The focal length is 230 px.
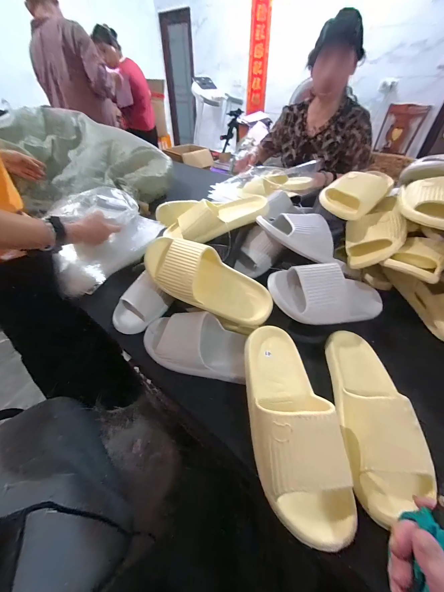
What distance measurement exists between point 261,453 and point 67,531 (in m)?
0.532

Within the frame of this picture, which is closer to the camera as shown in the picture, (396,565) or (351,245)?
(396,565)

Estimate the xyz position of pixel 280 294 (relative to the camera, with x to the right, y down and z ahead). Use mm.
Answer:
(108, -2, 428)

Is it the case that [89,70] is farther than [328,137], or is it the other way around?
[89,70]

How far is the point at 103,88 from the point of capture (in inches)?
53.24

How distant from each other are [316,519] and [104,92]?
2017mm

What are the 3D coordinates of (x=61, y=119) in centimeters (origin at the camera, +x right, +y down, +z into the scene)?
(-76.2, -83.8, 108.9)

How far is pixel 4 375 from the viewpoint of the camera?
1318 millimetres

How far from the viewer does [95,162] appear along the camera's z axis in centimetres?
93.9

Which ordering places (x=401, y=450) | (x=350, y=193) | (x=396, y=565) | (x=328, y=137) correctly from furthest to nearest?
(x=328, y=137), (x=350, y=193), (x=401, y=450), (x=396, y=565)

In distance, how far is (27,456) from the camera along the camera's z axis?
600 millimetres

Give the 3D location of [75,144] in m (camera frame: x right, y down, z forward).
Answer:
(-0.672, -0.692, 1.051)

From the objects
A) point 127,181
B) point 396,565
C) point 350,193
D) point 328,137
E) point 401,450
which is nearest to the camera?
point 396,565

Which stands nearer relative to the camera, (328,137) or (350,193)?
(350,193)

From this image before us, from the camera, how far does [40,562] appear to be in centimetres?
45.5

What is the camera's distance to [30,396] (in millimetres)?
1146

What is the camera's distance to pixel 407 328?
0.480 meters

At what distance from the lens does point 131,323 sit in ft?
1.592

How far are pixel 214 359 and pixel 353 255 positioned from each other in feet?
1.247

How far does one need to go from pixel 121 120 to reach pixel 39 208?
6.475 ft

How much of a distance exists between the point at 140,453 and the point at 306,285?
75.6cm

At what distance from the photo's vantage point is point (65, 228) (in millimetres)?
483

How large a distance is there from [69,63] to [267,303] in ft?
6.435
